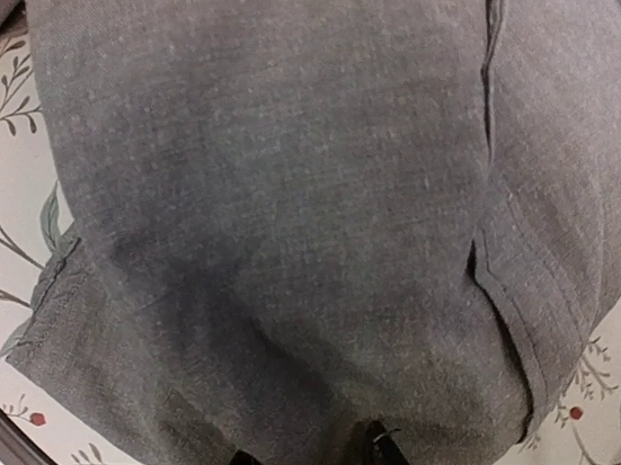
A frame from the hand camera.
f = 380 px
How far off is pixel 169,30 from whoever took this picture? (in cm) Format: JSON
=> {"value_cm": 7.9}
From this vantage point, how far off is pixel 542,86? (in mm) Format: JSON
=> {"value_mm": 94}
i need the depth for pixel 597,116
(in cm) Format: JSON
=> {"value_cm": 9.5}
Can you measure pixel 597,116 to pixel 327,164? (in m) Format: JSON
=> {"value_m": 0.092}
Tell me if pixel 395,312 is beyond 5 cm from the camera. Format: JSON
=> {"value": true}
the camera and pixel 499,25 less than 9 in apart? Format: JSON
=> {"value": true}
